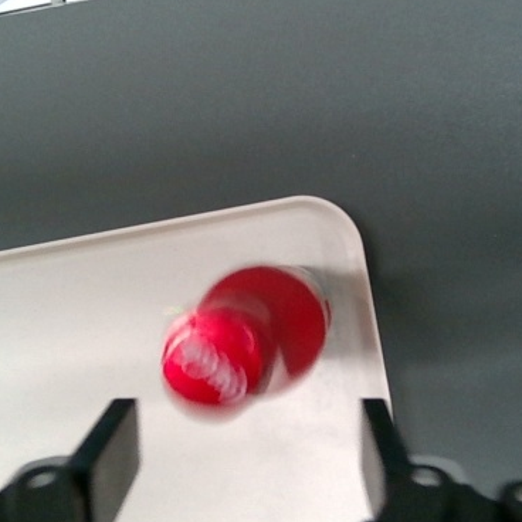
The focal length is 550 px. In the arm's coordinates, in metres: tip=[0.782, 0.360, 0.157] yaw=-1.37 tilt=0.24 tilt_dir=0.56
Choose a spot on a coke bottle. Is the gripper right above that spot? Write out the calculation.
Coke bottle: pixel (246, 342)
Where the gripper would land: (287, 354)
Offset right in the image ≈ 0.005 m (measured parallel to the ground, though from here the point appears left of the landing spot)
Offset up in the image ≈ 0.024 m
Image right, in the arm's axes = (cos(yaw), sin(yaw)) = (cos(-1.37), sin(-1.37)) = (0.199, -0.980)
Image up, in the arm's axes = (-sin(yaw), cos(yaw)) = (0.980, 0.199)
Move = offset right · image right + offset up · image up = 0.005 · (0.199, -0.980) + 0.024 · (0.980, 0.199) = (0.025, 0.000) m
Goal = tip + move = (0.782, 0.360) + (0.025, 0.000) = (0.807, 0.360) m
Distance to move = √(0.025² + 0.000²) = 0.025 m
Lined up (within 0.02 m)? 0.025 ≥ 0.02, so no
